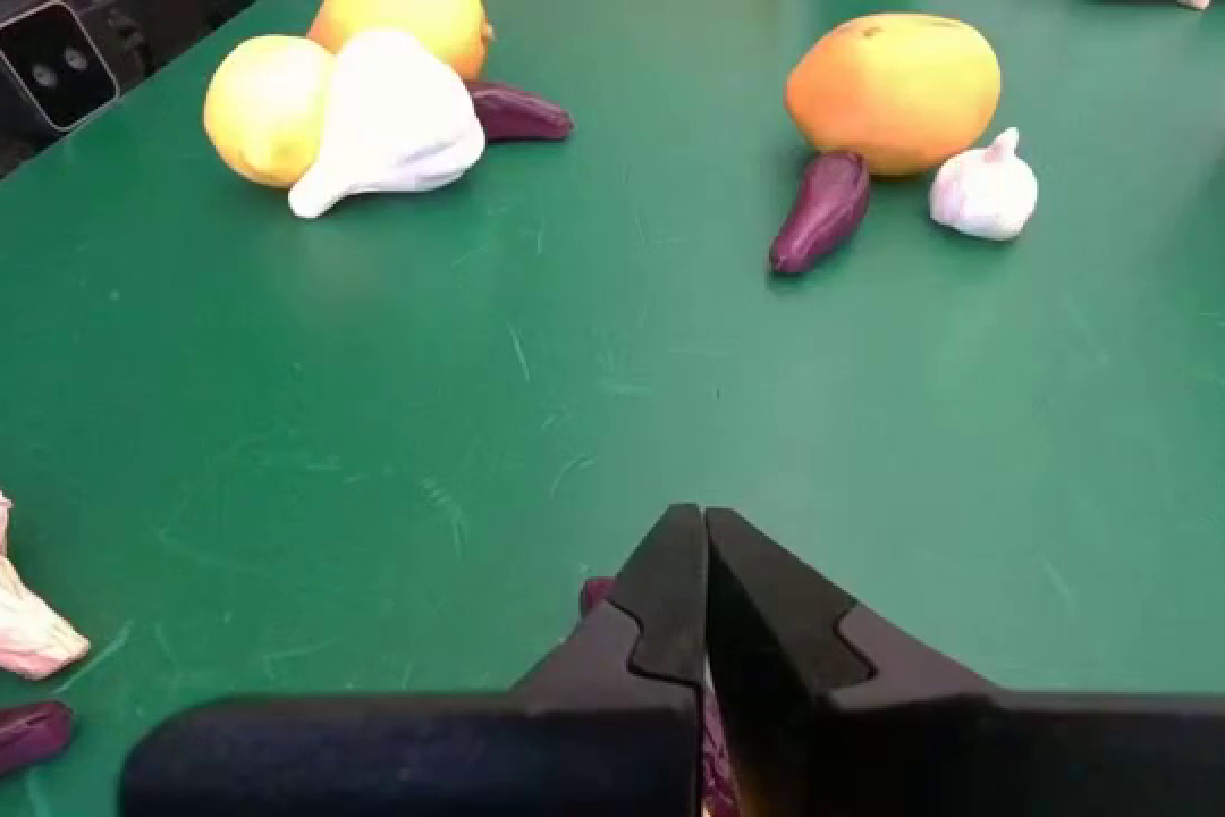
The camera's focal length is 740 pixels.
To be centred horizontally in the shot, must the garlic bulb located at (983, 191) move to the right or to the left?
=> left
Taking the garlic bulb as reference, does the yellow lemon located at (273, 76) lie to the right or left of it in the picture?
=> left
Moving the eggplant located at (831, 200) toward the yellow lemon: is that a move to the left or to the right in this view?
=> left
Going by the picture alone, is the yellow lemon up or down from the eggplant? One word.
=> up
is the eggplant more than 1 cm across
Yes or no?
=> Yes.
